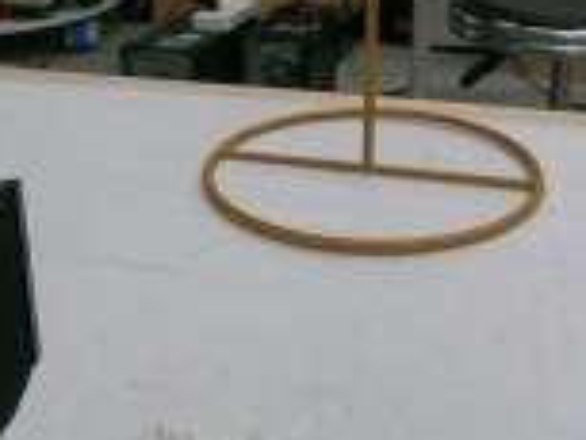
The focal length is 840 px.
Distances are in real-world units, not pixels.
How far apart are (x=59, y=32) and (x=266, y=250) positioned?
9.198 feet

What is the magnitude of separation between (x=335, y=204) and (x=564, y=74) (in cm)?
89.5

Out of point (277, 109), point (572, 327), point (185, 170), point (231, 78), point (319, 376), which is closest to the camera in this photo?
point (319, 376)

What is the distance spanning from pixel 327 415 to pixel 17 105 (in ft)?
1.105

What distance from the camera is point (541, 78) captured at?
250.9 cm

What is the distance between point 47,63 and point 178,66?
4.178 feet

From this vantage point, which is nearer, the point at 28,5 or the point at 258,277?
the point at 258,277

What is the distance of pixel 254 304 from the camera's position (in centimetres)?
29.8

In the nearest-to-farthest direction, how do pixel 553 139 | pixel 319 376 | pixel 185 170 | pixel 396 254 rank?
1. pixel 319 376
2. pixel 396 254
3. pixel 185 170
4. pixel 553 139

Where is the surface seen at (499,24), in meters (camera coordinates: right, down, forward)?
(0.256, -0.243, 1.030)

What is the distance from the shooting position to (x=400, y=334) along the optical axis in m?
0.281

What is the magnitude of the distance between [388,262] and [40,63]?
2.686 m

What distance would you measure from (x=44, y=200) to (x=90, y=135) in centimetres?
8.1

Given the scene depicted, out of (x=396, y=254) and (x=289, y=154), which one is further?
(x=289, y=154)

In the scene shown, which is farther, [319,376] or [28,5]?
[28,5]

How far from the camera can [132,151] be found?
0.431m

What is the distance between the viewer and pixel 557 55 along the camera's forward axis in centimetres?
100.9

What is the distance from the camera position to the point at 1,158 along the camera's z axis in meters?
0.423

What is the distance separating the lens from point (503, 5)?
1.050m

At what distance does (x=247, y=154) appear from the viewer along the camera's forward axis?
1.363 ft

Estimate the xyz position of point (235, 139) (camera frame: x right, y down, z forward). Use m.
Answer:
(-0.030, -0.042, 0.430)

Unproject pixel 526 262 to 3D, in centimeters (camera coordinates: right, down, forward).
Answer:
(9.0, 1.6, 32.3)

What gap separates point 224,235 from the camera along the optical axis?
34.6cm
